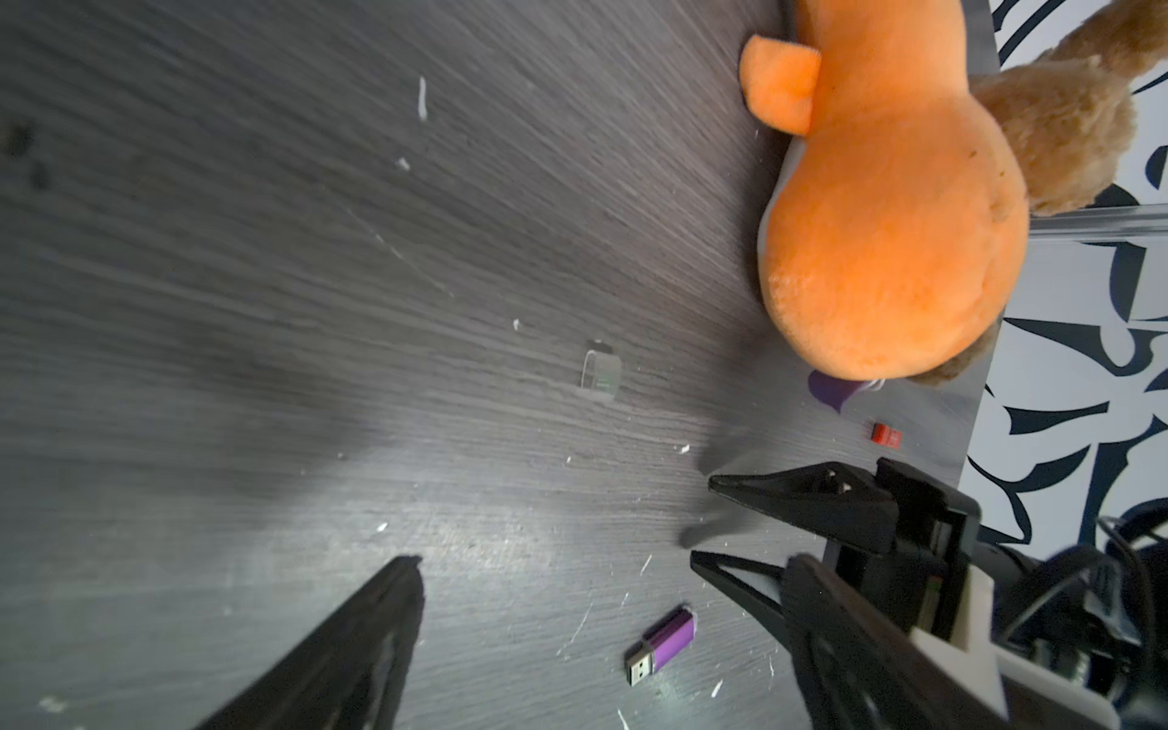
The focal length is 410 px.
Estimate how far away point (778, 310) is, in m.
0.19
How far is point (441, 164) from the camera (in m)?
0.12
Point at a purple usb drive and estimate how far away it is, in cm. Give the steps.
Position in the image: (671, 637)
Opposite edges: (628, 676), (694, 616)
Apparent size = sqrt((694 - 628)**2 + (676 - 616)**2) = 89 px
Actual size ~ 4.5 cm
Depth = focal length * actual size / apparent size = 410 * 4.5 / 89 = 20.7 cm
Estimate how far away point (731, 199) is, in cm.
20.0
